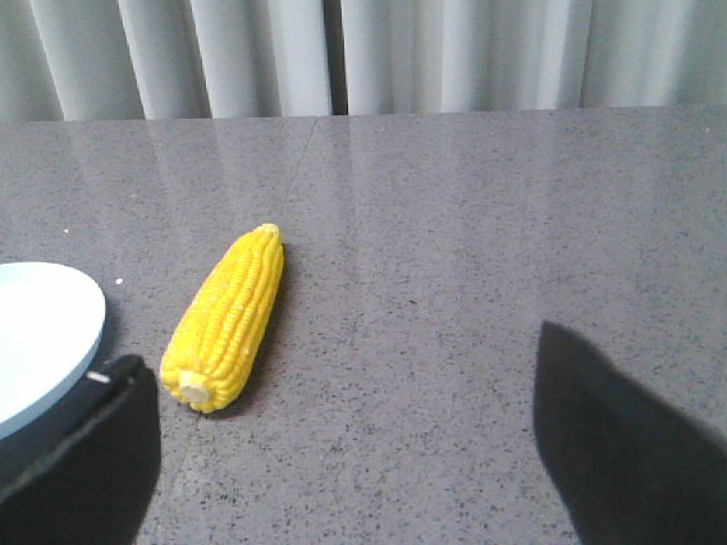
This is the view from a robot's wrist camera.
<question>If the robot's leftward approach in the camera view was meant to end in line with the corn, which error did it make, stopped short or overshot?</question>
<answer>stopped short</answer>
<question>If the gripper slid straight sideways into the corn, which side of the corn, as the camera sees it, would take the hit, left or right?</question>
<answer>right</answer>
